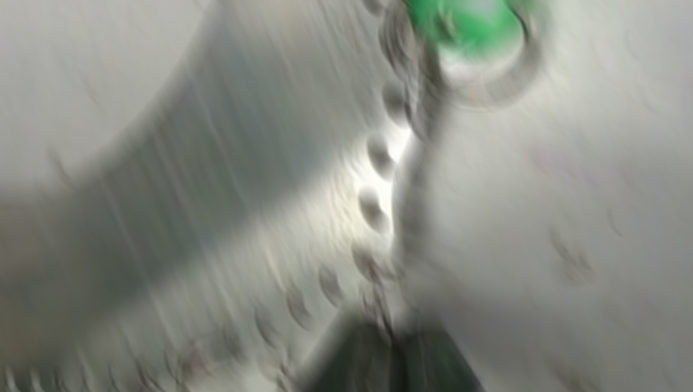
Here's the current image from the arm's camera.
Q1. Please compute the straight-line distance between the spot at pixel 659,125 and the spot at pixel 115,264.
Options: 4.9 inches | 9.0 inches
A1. 4.9 inches

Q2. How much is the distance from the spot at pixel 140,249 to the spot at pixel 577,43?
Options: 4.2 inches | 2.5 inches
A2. 4.2 inches

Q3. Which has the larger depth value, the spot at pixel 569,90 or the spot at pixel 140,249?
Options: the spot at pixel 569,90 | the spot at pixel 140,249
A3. the spot at pixel 140,249

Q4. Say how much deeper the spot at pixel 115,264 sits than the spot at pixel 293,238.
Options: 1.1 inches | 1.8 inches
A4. 1.1 inches

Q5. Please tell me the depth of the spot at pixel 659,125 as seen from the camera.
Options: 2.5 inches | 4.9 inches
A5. 4.9 inches

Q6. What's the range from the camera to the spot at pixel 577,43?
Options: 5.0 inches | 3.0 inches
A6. 5.0 inches

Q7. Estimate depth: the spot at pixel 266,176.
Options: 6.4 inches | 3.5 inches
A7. 6.4 inches

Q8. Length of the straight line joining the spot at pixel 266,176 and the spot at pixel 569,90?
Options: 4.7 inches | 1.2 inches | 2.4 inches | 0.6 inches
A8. 2.4 inches

